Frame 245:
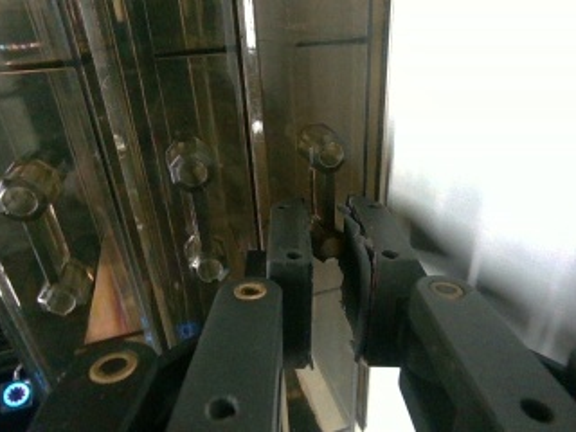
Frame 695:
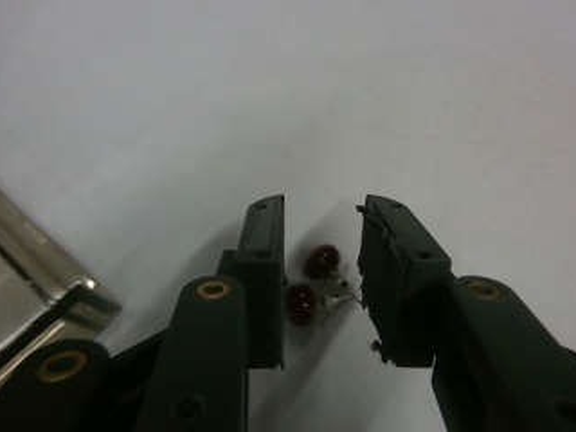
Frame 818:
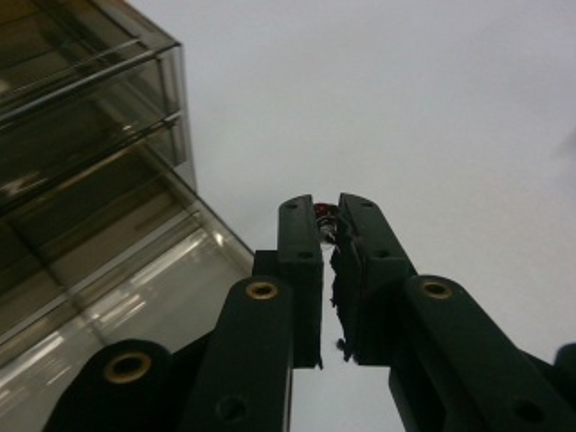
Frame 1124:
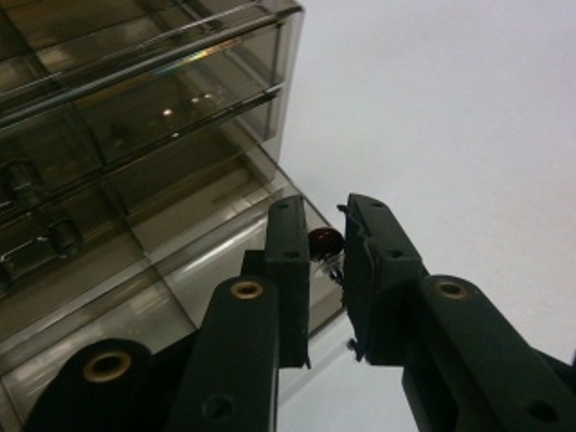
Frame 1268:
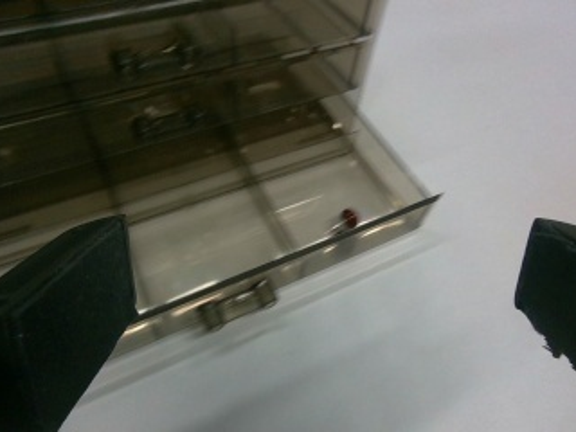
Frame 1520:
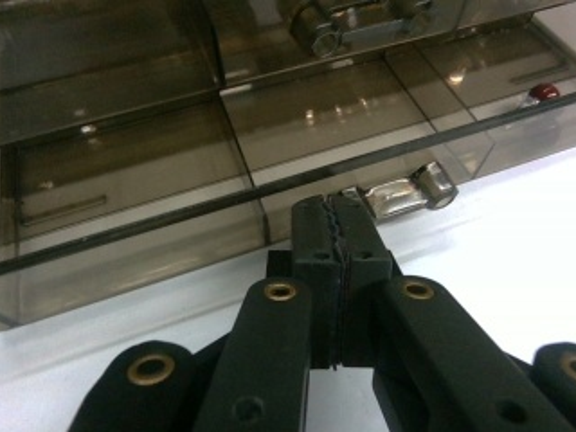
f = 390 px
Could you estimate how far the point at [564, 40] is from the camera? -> around 16.4 cm
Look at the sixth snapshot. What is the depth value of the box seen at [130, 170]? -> around 13.5 cm
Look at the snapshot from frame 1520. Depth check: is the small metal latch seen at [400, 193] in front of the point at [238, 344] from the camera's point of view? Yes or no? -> no
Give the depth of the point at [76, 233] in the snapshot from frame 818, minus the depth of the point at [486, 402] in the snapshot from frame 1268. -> 3.3 cm
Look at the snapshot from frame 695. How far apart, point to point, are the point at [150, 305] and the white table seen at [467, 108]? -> around 13.1 cm
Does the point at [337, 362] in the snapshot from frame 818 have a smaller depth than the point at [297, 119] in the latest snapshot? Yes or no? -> no
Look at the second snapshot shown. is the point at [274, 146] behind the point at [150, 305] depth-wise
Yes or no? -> yes
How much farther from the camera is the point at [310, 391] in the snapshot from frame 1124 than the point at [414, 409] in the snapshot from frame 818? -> 10.4 cm
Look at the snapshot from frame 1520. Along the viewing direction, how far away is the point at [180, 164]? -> around 13.6 cm
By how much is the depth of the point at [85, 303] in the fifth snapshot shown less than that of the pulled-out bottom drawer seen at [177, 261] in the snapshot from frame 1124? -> 12.2 cm
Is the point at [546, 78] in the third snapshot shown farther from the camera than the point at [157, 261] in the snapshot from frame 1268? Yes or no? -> yes
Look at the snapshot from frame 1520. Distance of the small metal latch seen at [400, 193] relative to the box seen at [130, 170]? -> around 9.2 cm
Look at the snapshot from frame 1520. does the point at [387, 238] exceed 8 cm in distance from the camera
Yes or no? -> yes
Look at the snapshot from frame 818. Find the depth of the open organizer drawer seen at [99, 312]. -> around 18.9 cm
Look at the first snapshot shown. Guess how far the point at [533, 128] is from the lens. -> around 6.3 cm
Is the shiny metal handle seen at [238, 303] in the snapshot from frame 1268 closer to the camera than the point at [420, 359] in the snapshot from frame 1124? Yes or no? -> no
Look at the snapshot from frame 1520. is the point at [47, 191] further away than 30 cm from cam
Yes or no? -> no
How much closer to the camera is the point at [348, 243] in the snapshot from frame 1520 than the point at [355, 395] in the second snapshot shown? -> 3.2 cm
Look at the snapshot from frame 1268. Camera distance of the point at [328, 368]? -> around 17.6 cm
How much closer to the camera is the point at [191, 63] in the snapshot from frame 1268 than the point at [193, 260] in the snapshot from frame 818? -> 4.4 cm
